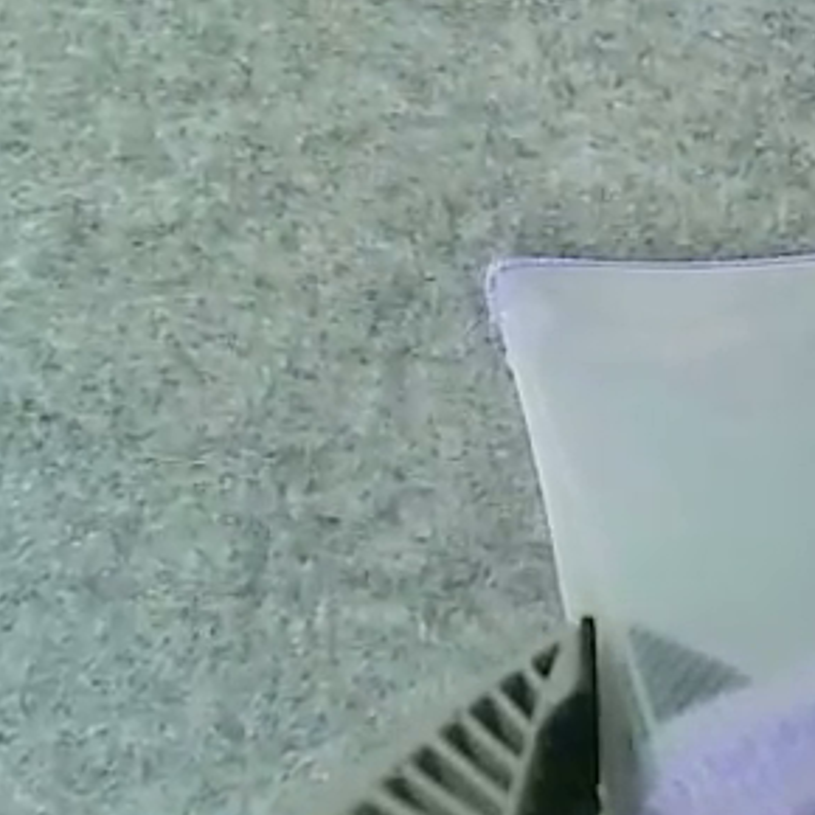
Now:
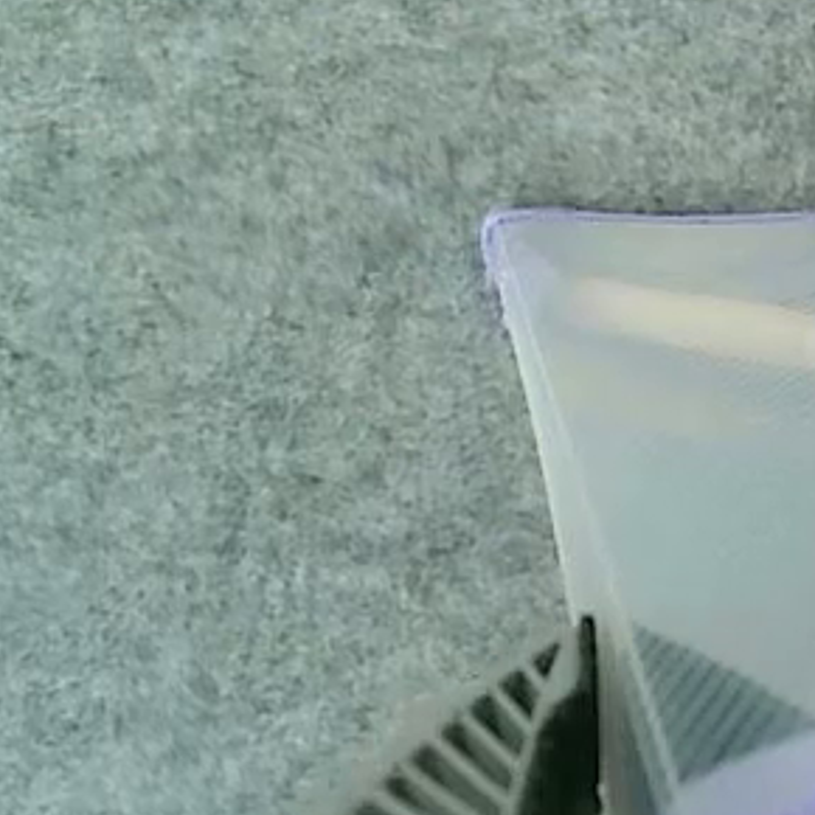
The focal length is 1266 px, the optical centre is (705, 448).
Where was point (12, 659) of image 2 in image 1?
[42, 709]
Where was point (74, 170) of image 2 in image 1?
[98, 241]
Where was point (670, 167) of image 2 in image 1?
[659, 211]
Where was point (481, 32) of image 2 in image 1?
[475, 98]
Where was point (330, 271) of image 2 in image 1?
[341, 323]
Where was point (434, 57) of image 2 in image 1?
[432, 123]
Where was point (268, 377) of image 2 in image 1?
[285, 426]
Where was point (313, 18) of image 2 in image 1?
[318, 93]
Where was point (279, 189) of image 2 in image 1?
[290, 250]
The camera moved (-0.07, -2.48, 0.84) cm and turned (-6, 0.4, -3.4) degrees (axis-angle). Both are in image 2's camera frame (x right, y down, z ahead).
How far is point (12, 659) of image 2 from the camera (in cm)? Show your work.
In image 1: (42, 709)
Lens distortion: small
Corrected for the turn = (42, 709) rotated by (6, -0.4, 3.4) degrees = (30, 535)
Shift in y = 535 - 659 = -124 px
Pixels from centre = 535 - 448 = 87 px
Depth = (focal length * move down - pixels from centre * move ahead) / shift = (1266 * (-2.48) - 87 * 0.84) / (-124) = (-3139.68 - 73.08) / (-124) = -3212.76 / (-124) = 25.9 cm
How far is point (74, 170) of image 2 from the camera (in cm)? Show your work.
In image 1: (98, 241)
Lens distortion: small
Corrected for the turn = (98, 241) rotated by (6, -0.4, 3.4) degrees = (90, 64)
Shift in y = 64 - 170 = -106 px
Pixels from centre = 64 - 448 = -384 px
Depth = (focal length * move down - pixels from centre * move ahead) / shift = (1266 * (-2.48) - (-384) * 0.84) / (-106) = (-3139.68 - (-322.56)) / (-106) = -2817.12 / (-106) = 26.6 cm
